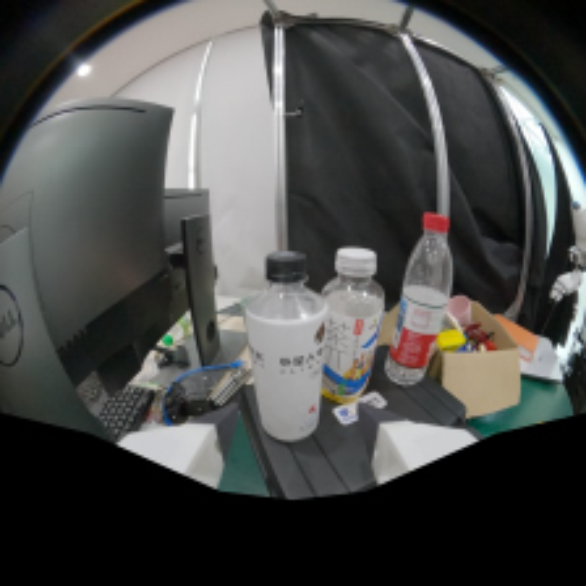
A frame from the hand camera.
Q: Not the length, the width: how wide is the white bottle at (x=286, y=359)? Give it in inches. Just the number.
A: 2.1
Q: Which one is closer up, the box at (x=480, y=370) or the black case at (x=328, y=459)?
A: black case
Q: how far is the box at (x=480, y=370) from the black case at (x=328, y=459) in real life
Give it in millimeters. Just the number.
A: 327
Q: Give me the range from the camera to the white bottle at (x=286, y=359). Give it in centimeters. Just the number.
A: 15.9
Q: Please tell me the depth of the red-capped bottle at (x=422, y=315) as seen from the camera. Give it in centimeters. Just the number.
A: 22.7
